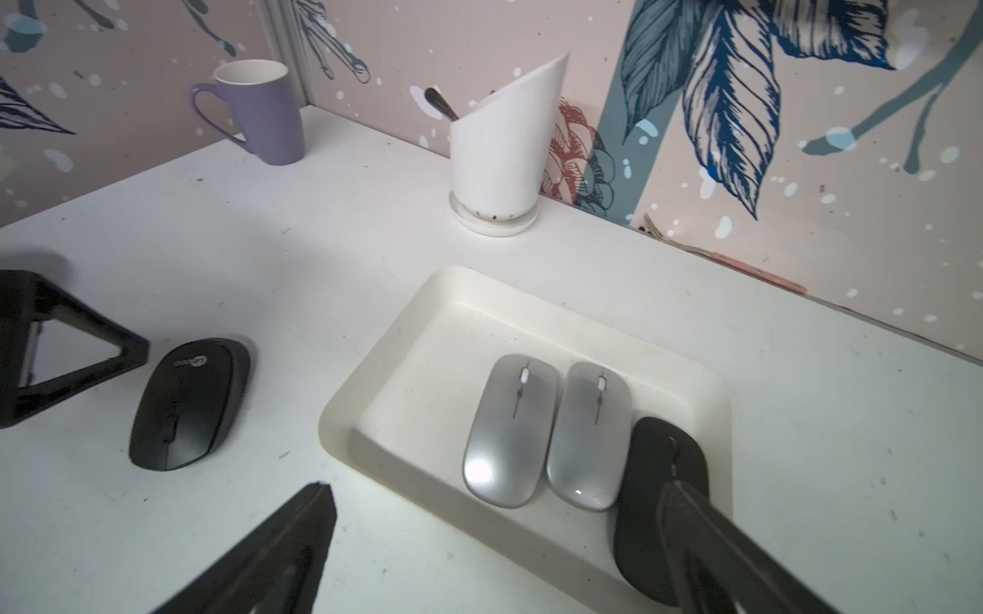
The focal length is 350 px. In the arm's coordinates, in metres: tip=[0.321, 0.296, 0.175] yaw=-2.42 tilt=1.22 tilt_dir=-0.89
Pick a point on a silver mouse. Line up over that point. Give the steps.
Silver mouse: at (592, 429)
Where the gripper would land: (463, 583)
Offset right in the picture ≈ 0.091 m
Offset up in the picture ≈ 0.088 m
Picture right, in the arm's axes = (cos(yaw), sin(yaw)) = (cos(-2.42), sin(-2.42)) = (-0.751, -0.661)
Picture up, in the arm's axes = (-sin(yaw), cos(yaw)) = (0.661, -0.751)
Move = offset right × picture right + offset up × picture up = 0.091 × (-0.751, -0.661) + 0.088 × (0.661, -0.751) = (-0.010, -0.126) m
Target = tip + move = (0.321, 0.296) + (-0.010, -0.126) = (0.311, 0.170) m
Distance to move = √((-0.010)² + (-0.126)²) = 0.126 m
Lined up before moving (within 0.02 m)? 0.126 ≥ 0.02, so no
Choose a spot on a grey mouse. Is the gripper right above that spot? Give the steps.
Grey mouse: at (513, 416)
Where the gripper would land: (463, 583)
Offset right in the picture ≈ 0.032 m
Offset up in the picture ≈ 0.097 m
Picture right, in the arm's axes = (cos(yaw), sin(yaw)) = (cos(-2.42), sin(-2.42)) = (-0.751, -0.661)
Picture up, in the arm's axes = (-sin(yaw), cos(yaw)) = (0.661, -0.751)
Move = offset right × picture right + offset up × picture up = 0.032 × (-0.751, -0.661) + 0.097 × (0.661, -0.751) = (0.040, -0.094) m
Target = tip + move = (0.321, 0.296) + (0.040, -0.094) = (0.361, 0.202) m
Distance to move = √(0.040² + (-0.094)²) = 0.102 m
Lined up (within 0.02 m)? 0.102 ≥ 0.02, so no
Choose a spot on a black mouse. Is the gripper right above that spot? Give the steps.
Black mouse: at (192, 395)
Where the gripper would land: (463, 583)
Offset right in the picture ≈ -0.200 m
Offset up in the picture ≈ 0.093 m
Picture right, in the arm's axes = (cos(yaw), sin(yaw)) = (cos(-2.42), sin(-2.42)) = (-0.751, -0.661)
Picture up, in the arm's axes = (-sin(yaw), cos(yaw)) = (0.661, -0.751)
Move = offset right × picture right + offset up × picture up = -0.200 × (-0.751, -0.661) + 0.093 × (0.661, -0.751) = (0.212, 0.062) m
Target = tip + move = (0.321, 0.296) + (0.212, 0.062) = (0.533, 0.358) m
Distance to move = √(0.212² + 0.062²) = 0.221 m
Lined up (within 0.02 m)? 0.221 ≥ 0.02, so no
